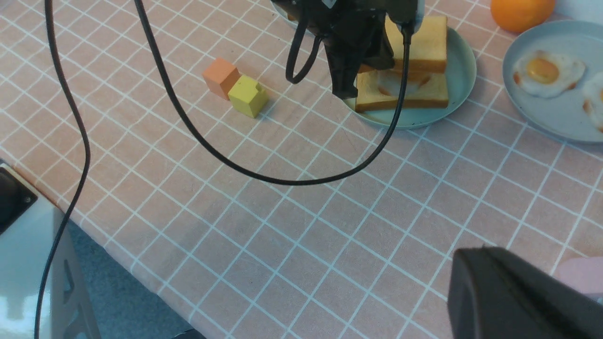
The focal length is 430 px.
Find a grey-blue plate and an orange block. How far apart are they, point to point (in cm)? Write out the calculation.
Grey-blue plate: pixel (568, 36), depth ≈ 58.2 cm
Orange block: pixel (220, 74), depth ≈ 56.7 cm
Gap across the image ≈ 47.2 cm
Depth gap = 58.2 − 56.7 = 1.5 cm
Straight-line distance = √(gap across the image² + depth gap²) = √(47.2² + 1.5²) = 47.2 cm
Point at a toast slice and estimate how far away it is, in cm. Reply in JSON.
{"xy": [378, 83], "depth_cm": 55.9}
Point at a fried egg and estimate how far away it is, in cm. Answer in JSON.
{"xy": [547, 72], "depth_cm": 55.6}
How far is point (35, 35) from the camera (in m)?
0.71
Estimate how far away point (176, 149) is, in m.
0.57
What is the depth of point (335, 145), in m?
0.55
